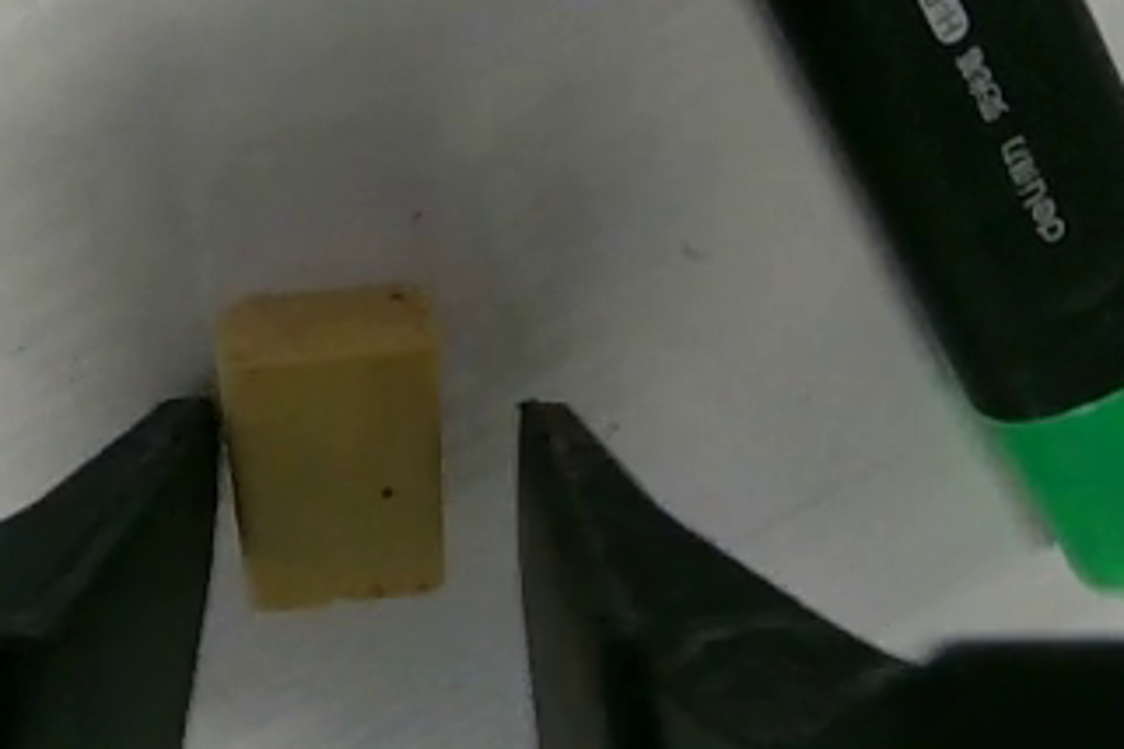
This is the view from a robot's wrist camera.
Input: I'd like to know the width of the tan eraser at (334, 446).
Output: 2.1 cm.
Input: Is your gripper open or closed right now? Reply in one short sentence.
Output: My gripper is open, with a gap between its two fingers.
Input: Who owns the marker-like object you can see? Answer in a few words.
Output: Can't tell from the photo.
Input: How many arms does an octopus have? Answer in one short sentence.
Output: An octopus has eight arms.
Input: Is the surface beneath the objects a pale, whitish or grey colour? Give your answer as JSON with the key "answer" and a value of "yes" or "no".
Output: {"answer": "yes"}
